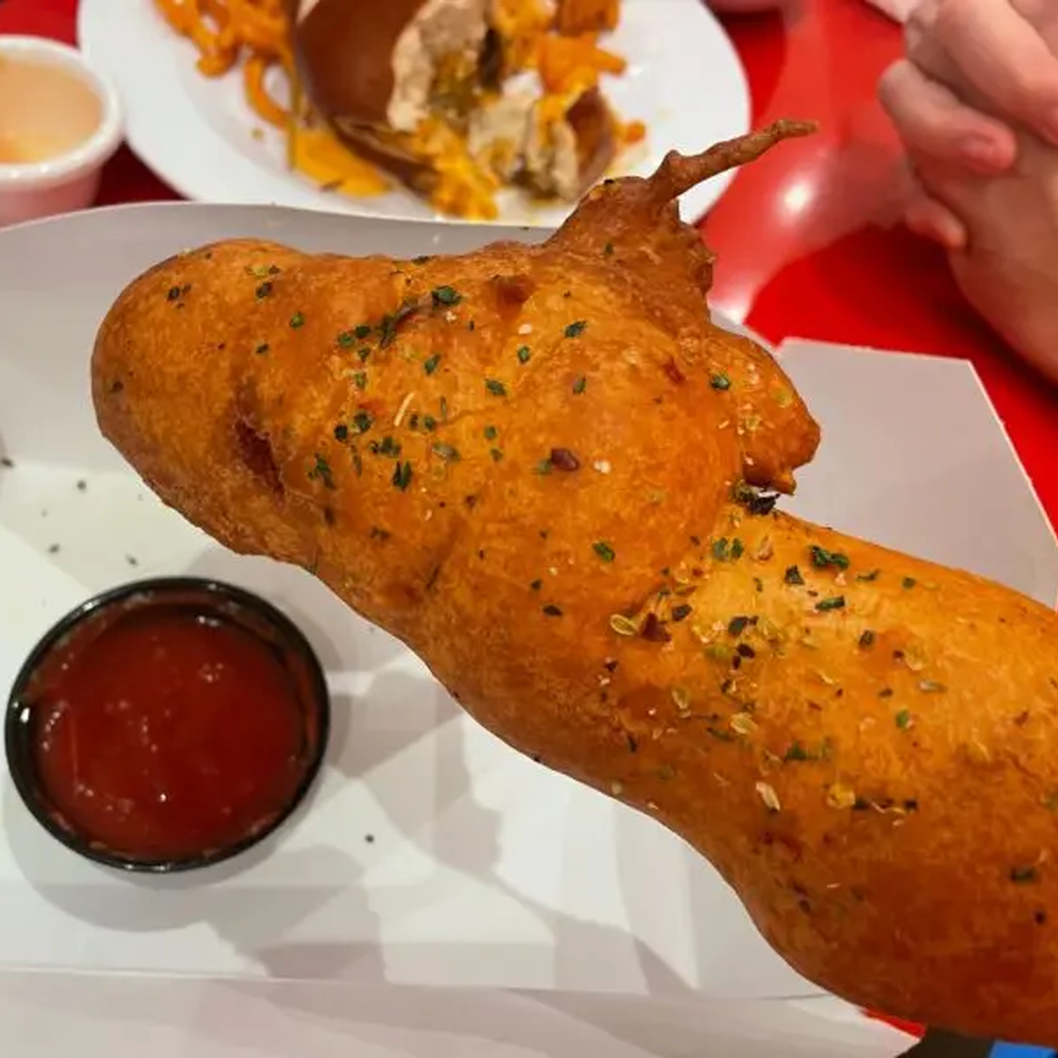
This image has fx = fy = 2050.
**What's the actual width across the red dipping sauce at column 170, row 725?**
6.4 cm

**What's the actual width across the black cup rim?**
6.8 cm

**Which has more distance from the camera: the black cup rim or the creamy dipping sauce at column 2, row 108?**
The creamy dipping sauce

